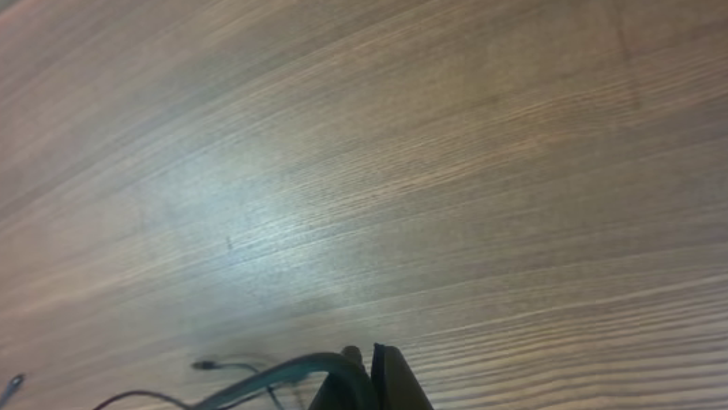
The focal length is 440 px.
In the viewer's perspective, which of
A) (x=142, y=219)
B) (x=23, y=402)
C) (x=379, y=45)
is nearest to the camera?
(x=379, y=45)

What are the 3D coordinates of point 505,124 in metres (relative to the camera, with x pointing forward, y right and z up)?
(0.348, 0.112, 0.064)

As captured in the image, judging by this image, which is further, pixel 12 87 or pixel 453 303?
pixel 12 87

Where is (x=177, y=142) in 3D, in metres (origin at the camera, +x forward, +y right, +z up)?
(0.466, -0.195, 0.066)

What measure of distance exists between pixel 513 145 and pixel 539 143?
0.02 m

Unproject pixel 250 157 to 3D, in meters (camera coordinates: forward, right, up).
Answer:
(0.434, -0.111, 0.047)

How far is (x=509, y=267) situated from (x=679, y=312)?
11.9cm

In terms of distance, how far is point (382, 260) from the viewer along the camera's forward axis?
1.265 feet

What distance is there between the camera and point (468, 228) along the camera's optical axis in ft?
1.18

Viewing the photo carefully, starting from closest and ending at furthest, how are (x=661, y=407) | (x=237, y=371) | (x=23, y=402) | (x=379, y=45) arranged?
(x=661, y=407) → (x=379, y=45) → (x=237, y=371) → (x=23, y=402)

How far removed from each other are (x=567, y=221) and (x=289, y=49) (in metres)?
0.29

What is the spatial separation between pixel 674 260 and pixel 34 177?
674 millimetres

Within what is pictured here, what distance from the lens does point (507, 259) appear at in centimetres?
34.8

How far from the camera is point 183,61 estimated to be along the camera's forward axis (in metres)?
0.46

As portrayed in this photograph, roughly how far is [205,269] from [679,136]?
42.8cm

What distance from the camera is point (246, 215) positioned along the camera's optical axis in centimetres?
43.6

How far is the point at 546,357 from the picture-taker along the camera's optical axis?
338 millimetres

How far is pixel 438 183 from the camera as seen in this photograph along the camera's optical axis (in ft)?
1.21

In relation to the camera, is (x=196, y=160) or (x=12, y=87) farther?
(x=12, y=87)

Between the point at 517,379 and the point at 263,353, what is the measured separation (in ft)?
0.77

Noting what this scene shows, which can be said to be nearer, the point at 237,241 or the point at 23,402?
the point at 237,241

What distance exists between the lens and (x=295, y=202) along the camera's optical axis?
416 millimetres

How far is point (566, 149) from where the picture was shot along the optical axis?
33.2 centimetres
